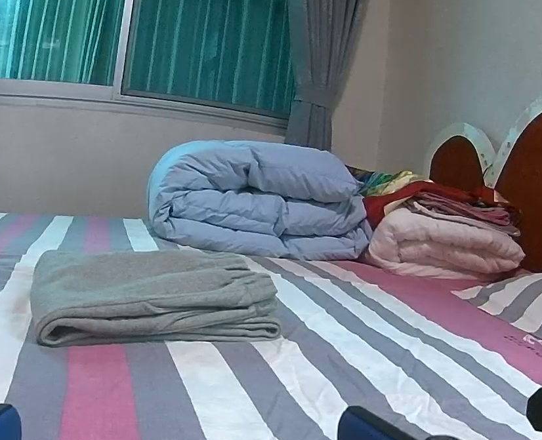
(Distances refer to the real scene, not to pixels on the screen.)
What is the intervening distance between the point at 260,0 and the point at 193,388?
211.3 centimetres

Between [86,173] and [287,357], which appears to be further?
[86,173]

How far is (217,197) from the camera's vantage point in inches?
45.41

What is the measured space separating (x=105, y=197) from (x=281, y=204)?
3.188ft

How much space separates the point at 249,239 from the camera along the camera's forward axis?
1.154 m

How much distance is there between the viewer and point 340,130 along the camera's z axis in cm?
225.5

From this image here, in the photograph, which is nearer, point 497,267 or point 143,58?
point 497,267

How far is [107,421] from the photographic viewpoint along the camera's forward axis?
1.037 feet

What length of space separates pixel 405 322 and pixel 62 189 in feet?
4.966

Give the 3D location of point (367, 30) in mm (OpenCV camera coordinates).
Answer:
(494, -932, 2251)

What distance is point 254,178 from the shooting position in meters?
1.176

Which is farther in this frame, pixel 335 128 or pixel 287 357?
pixel 335 128

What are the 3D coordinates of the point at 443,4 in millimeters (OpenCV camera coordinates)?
(771, -942, 1890)

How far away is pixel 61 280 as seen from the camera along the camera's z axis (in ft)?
1.770

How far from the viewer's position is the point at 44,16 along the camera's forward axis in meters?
1.798

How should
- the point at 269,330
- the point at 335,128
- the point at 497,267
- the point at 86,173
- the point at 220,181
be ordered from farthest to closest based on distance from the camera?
1. the point at 335,128
2. the point at 86,173
3. the point at 497,267
4. the point at 220,181
5. the point at 269,330

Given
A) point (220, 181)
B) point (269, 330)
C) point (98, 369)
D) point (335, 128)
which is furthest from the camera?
point (335, 128)

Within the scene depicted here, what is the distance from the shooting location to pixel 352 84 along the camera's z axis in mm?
2258

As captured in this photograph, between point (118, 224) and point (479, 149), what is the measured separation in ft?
4.100

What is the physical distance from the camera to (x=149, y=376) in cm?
41.2

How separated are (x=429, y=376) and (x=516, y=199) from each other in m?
1.134

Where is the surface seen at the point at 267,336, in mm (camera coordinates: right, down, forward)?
(-3, 141, 586)

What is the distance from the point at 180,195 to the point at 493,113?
119.4cm
